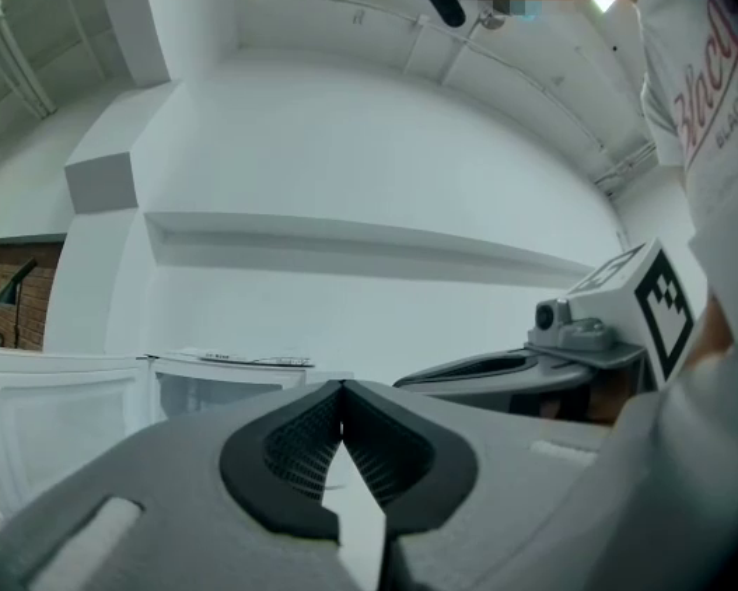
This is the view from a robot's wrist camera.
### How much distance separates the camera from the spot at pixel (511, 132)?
147.7 cm

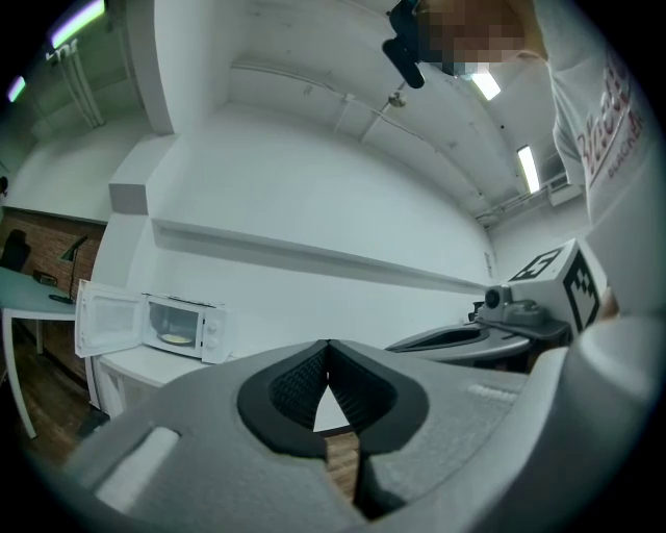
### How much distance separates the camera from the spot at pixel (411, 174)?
199.3 cm

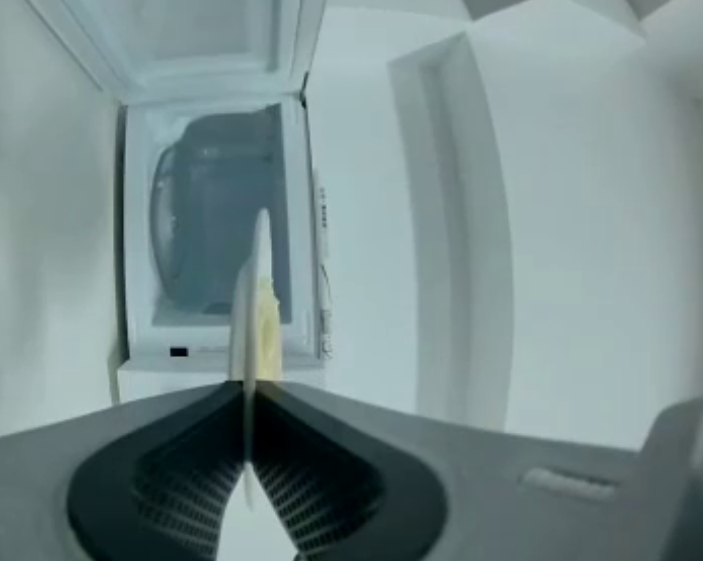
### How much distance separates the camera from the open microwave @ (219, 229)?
56.9 cm

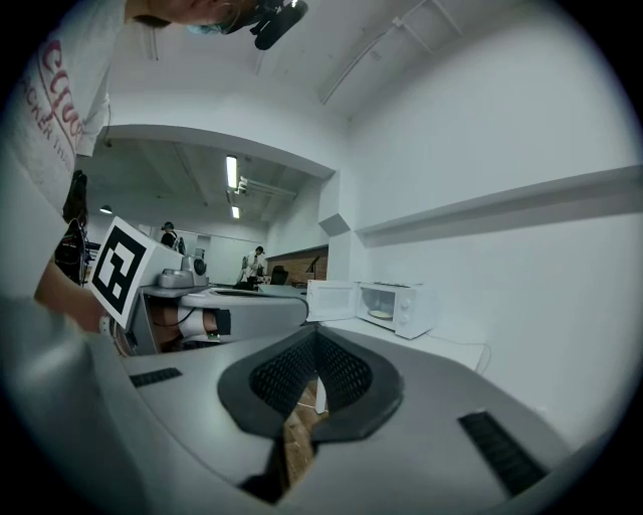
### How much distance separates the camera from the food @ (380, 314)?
89.1 cm

